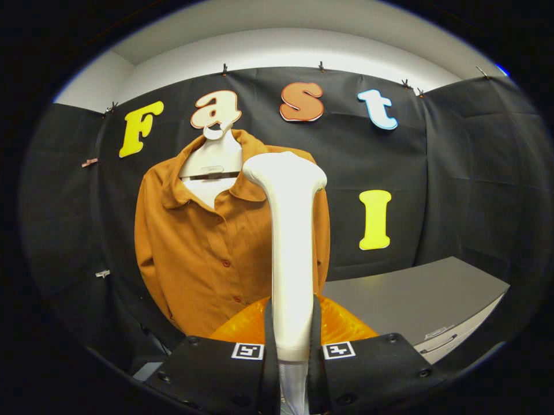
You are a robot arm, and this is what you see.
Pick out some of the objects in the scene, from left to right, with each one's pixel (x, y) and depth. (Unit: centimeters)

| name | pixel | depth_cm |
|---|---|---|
| brown button-up shirt | [202, 265] | 34.3 |
| white clothes hanger | [211, 169] | 33.9 |
| yellow letter | [219, 106] | 67.4 |
| yellow letter | [375, 201] | 82.6 |

